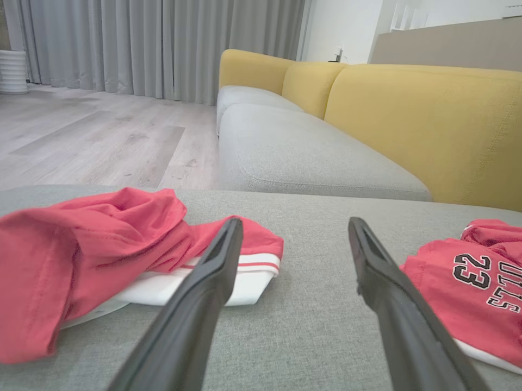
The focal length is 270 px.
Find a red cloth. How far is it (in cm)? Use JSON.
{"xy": [56, 257], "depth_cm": 16.4}
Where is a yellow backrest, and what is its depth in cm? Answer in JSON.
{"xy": [472, 126], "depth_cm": 70.5}
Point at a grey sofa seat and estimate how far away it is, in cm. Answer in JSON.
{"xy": [288, 153], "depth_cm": 70.7}
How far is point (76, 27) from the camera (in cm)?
267.6
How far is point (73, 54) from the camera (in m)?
2.776
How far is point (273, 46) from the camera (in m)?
3.296
